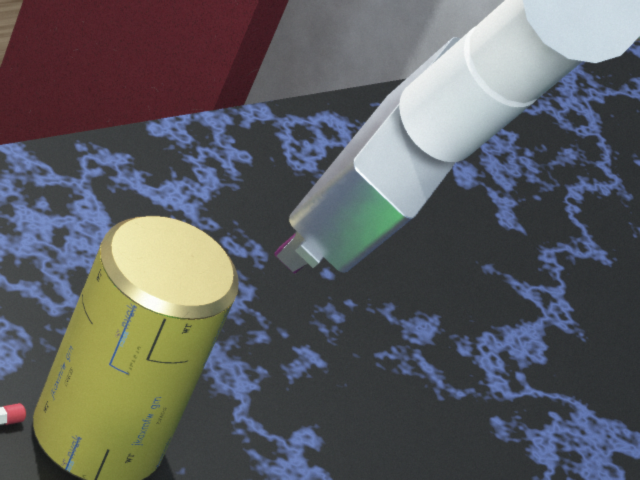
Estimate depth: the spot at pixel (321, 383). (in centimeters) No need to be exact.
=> About 127 centimeters from the camera.
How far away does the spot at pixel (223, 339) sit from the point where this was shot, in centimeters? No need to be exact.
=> I'd estimate 127 centimeters.
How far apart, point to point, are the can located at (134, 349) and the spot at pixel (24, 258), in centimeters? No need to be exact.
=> I'd say 18 centimeters.
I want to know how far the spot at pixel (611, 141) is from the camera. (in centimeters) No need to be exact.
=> 154 centimeters or so.
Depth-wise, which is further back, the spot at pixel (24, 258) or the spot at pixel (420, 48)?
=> Looks like the spot at pixel (420, 48).
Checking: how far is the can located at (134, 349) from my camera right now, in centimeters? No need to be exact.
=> Somewhere near 111 centimeters.
